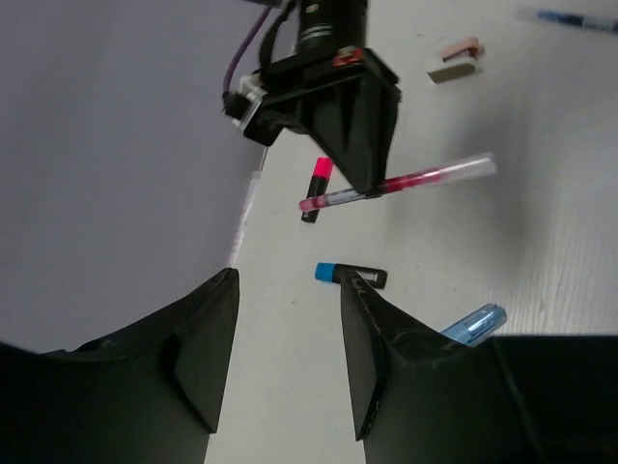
- what depth is the red pen located at (x=406, y=181) at
- Approx. 24.5 centimeters
- I'd like the distance from the camera to the blue-ended marker located at (x=329, y=273).
- Approx. 51.8 centimeters
- depth from camera for the translucent blue tube located at (x=474, y=324)
- Approx. 37.6 centimeters
- which of the spot at pixel (x=371, y=96) and the spot at pixel (x=612, y=274) does the camera see from farther away
- The spot at pixel (x=612, y=274)
- I want to know how far the spot at pixel (x=109, y=110) is from the camera.
- Approx. 56.5 centimeters
- What is the distance between the camera and the spot at pixel (x=86, y=250)?
- Approx. 54.9 centimeters
